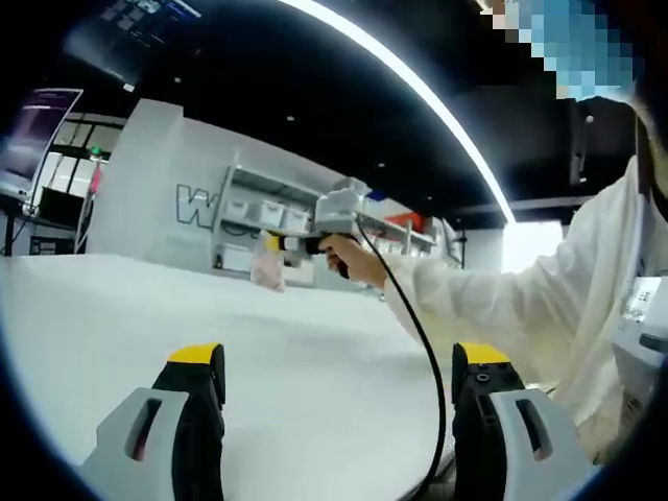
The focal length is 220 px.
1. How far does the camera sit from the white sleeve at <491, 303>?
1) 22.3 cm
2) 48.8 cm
1
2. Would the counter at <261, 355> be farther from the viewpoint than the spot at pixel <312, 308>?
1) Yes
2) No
2
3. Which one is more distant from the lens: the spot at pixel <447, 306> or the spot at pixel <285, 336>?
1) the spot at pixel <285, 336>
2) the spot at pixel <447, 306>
1
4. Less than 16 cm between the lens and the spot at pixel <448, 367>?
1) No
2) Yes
1
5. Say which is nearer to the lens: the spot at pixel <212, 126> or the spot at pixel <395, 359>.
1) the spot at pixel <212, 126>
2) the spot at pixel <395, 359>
2
